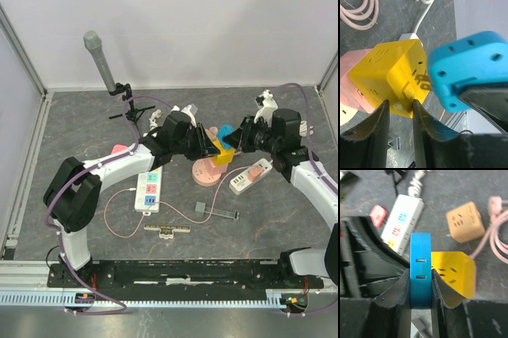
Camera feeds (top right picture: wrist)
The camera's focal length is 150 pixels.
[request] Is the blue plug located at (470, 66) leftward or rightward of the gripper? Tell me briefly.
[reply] Looks like right.
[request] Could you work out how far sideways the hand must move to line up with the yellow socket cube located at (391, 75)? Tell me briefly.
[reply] Best guess: 0.7 cm to the left.
